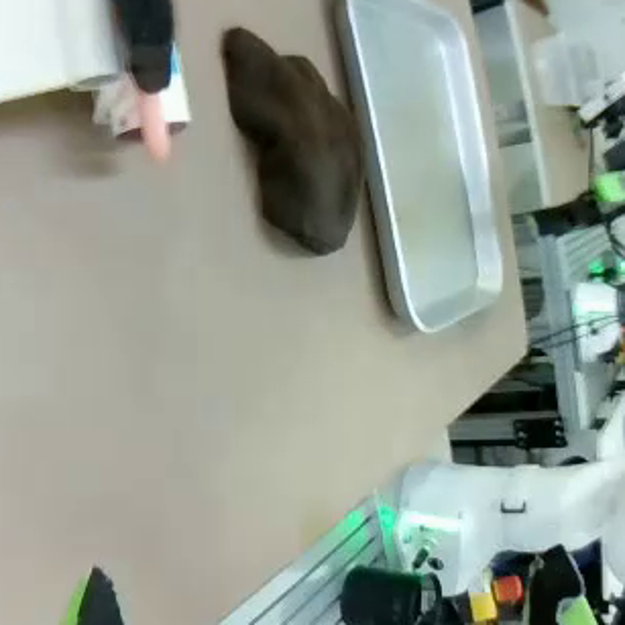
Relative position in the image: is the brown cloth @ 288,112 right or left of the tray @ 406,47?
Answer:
left
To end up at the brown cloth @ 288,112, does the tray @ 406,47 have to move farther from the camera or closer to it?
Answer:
closer
